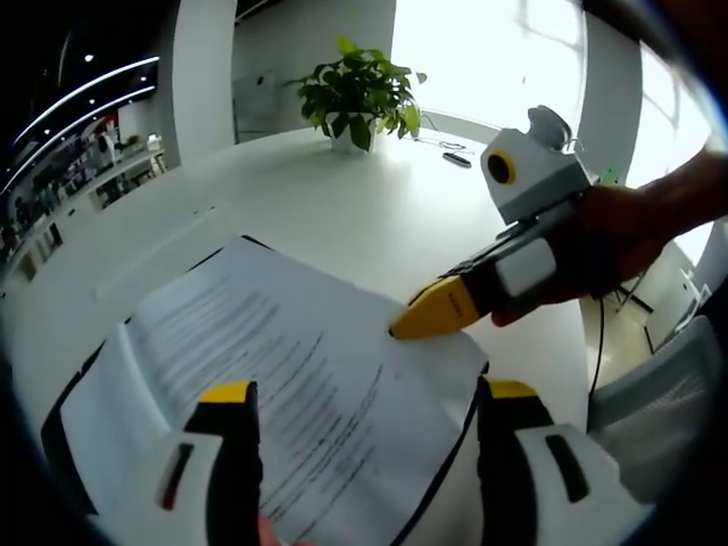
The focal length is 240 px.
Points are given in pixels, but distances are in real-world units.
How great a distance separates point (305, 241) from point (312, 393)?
0.192 meters

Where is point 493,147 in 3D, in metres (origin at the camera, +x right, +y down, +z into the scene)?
(0.090, -0.090, 0.138)

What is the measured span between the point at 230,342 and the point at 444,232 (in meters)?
0.298

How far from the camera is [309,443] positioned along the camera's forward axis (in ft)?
0.382

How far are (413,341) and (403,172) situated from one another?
0.463m

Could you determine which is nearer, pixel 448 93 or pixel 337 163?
pixel 337 163

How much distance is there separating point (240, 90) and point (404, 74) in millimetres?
3078

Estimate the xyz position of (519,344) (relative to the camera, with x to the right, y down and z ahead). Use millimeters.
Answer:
(147, 68, 190)

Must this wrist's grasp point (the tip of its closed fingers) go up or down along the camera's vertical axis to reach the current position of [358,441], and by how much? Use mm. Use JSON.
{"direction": "down", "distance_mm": 44}

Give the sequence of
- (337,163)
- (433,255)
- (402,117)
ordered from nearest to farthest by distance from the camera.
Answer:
(433,255) → (337,163) → (402,117)

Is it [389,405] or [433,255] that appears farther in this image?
[433,255]

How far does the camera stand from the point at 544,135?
0.355 feet

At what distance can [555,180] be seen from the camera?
106 mm

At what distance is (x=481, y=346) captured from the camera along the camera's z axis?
7.46 inches

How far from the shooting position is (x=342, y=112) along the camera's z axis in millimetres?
526

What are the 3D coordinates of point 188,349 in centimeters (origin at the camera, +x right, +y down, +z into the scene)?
(-14.8, 6.3, 15.0)

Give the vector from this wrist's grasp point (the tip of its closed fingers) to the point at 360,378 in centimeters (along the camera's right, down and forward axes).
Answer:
(-0.8, 1.3, 3.8)

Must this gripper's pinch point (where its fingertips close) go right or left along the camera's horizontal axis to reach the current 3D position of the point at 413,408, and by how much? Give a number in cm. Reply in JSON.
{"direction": "right", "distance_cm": 2.6}

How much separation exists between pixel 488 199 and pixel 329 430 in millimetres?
517

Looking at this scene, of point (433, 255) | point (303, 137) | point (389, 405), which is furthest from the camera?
point (303, 137)

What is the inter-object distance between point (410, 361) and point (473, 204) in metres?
0.377

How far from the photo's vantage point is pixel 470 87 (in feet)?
4.805

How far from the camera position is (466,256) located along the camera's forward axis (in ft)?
0.953

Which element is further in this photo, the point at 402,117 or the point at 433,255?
the point at 402,117

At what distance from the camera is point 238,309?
191 mm

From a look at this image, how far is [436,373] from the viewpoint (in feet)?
0.502

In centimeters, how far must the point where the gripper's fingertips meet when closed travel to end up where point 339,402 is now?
4.1
